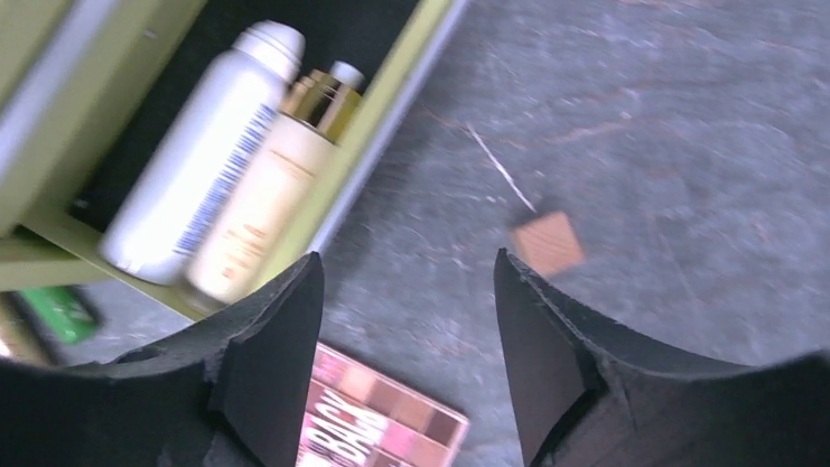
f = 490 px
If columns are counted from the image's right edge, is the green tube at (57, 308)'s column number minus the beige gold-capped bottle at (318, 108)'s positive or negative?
positive
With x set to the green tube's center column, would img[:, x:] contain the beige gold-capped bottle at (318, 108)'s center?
yes
